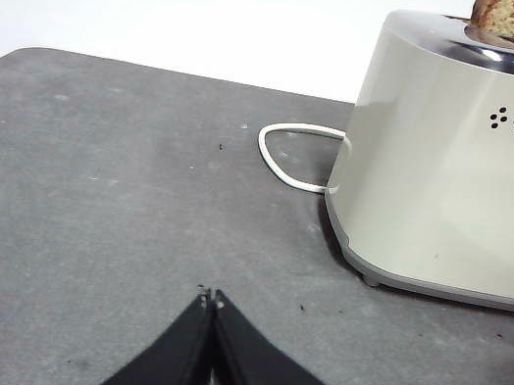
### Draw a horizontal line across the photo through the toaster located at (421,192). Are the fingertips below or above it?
below

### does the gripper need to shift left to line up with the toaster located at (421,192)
no

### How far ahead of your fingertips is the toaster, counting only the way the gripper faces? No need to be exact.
163 millimeters

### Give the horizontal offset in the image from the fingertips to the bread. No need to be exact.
right: 202 millimeters

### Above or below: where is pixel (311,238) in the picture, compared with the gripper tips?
above

